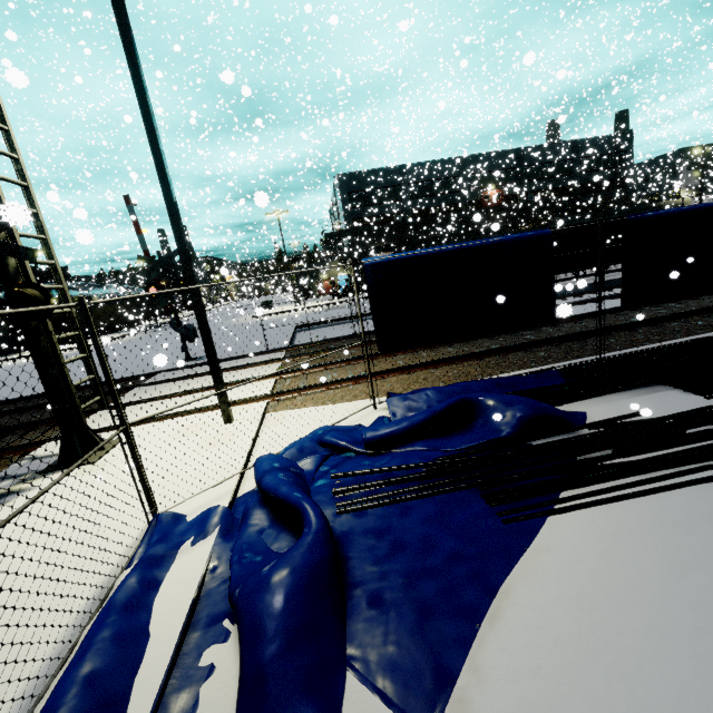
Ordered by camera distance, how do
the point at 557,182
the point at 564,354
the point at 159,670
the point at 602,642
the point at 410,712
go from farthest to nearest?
the point at 557,182 → the point at 564,354 → the point at 159,670 → the point at 602,642 → the point at 410,712

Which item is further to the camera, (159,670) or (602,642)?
(159,670)

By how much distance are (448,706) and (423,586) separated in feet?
2.99

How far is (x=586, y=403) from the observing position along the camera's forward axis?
6.48 m

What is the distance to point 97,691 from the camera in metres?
2.65

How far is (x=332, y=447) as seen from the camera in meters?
6.13

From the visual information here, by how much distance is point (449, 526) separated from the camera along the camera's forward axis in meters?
4.05

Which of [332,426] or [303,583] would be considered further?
[332,426]

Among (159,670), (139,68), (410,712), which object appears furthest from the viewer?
(139,68)

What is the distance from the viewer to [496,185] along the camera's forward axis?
48.0m

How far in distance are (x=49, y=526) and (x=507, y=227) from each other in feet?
175

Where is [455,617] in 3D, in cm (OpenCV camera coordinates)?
(83, 220, 300)

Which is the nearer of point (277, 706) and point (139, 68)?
point (277, 706)

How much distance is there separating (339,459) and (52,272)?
6.75 metres

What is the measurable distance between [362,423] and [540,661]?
4.83 meters

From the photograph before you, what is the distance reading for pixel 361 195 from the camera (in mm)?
46375

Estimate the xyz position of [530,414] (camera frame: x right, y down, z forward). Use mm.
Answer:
(2682, 900, 5484)

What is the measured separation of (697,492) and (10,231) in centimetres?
1067

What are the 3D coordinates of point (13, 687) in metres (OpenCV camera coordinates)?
(-2.81, 2.72, 2.92)

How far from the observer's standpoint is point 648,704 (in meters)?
2.30

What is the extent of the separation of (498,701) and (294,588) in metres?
1.66

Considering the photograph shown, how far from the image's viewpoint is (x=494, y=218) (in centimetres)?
4891

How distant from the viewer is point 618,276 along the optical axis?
24484mm
